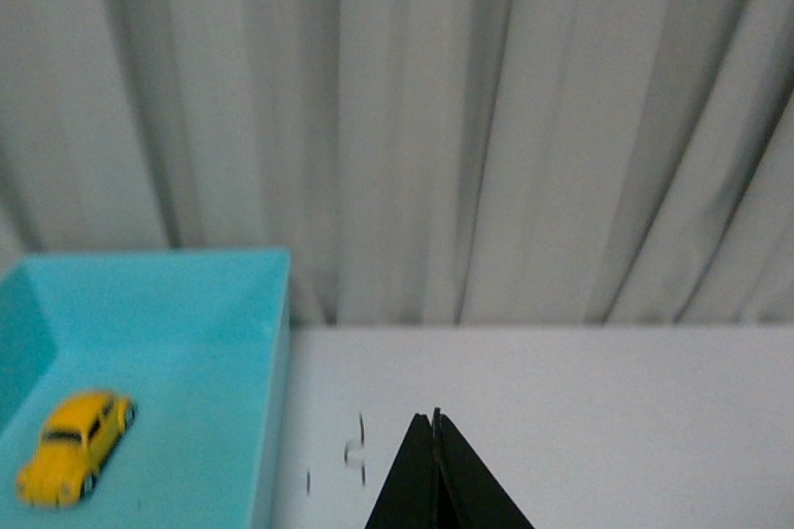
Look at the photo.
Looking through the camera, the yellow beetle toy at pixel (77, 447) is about 39.0 centimeters away.
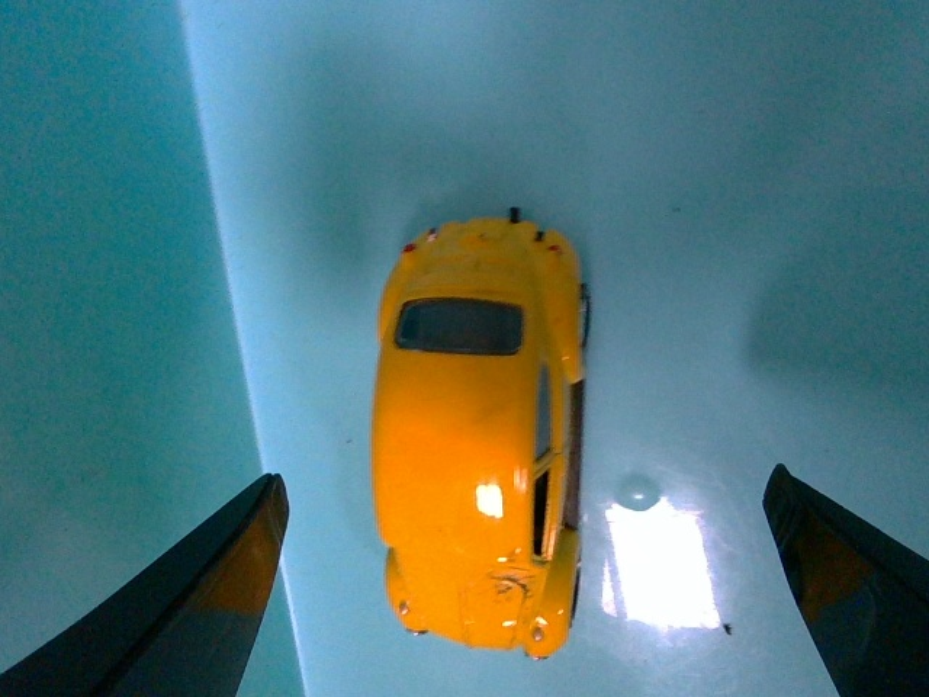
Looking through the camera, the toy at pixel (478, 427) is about 10.3 centimeters away.
